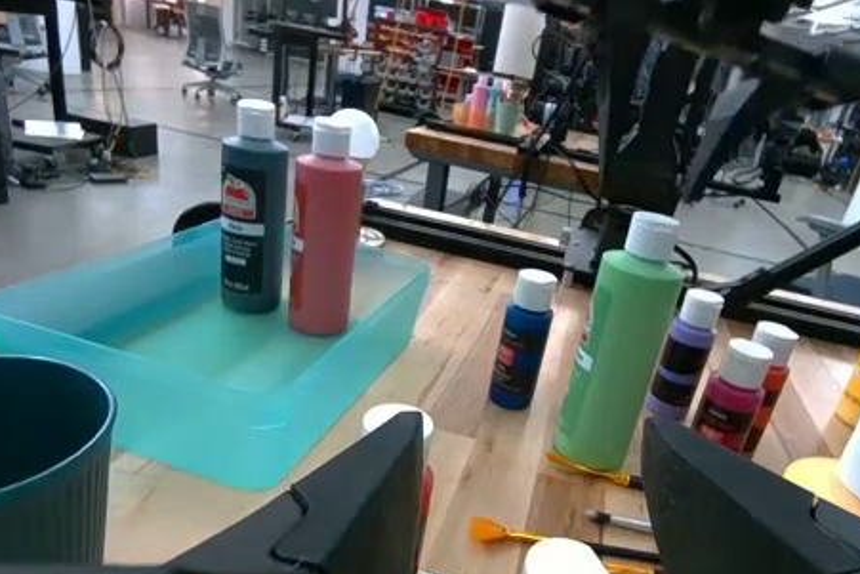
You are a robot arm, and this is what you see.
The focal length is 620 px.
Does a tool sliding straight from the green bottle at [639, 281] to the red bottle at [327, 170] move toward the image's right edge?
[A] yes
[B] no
B
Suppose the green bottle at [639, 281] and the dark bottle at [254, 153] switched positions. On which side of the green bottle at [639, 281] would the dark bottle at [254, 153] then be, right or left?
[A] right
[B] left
A
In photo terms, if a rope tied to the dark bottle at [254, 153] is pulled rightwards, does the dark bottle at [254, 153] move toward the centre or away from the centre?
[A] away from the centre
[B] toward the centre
B
